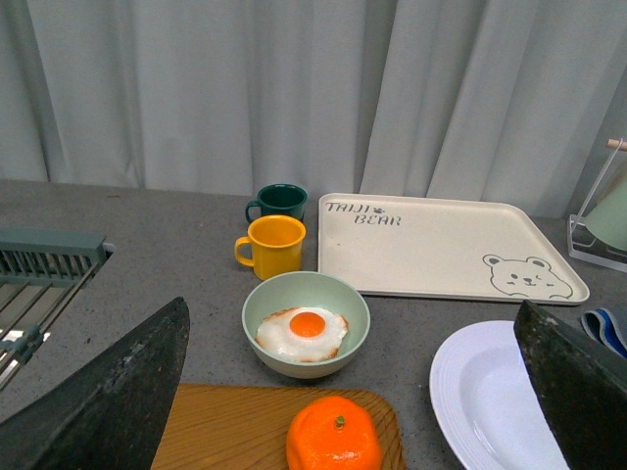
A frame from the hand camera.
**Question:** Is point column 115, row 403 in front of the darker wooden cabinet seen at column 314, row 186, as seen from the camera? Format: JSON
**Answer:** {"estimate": null}

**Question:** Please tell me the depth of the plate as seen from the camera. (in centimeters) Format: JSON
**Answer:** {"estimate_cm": 40.1}

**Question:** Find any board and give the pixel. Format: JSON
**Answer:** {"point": [226, 431]}

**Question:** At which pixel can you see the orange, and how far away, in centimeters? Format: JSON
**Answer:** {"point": [333, 442], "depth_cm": 28.7}

